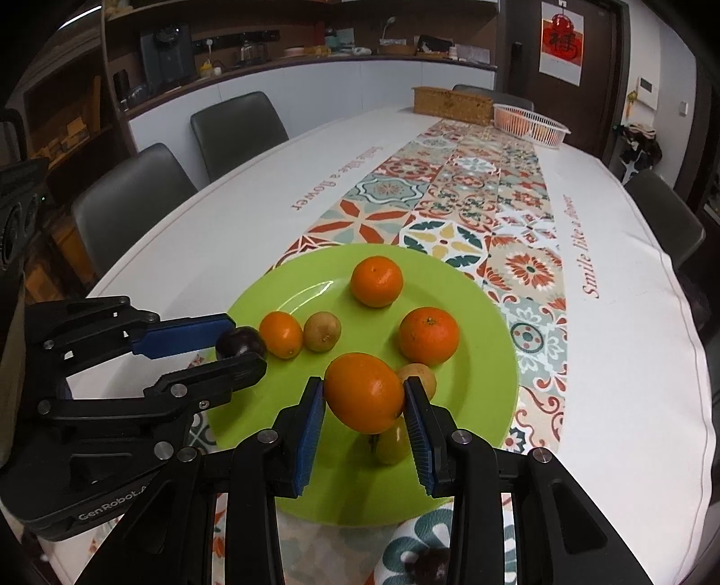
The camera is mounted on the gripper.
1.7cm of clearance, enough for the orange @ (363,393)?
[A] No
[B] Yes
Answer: A
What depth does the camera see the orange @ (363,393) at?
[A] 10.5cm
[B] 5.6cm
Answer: A
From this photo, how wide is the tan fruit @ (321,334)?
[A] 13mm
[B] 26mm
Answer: B
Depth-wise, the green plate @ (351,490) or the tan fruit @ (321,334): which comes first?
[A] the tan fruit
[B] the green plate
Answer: B
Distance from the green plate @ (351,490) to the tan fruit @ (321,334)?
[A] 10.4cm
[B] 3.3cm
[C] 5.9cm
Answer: A
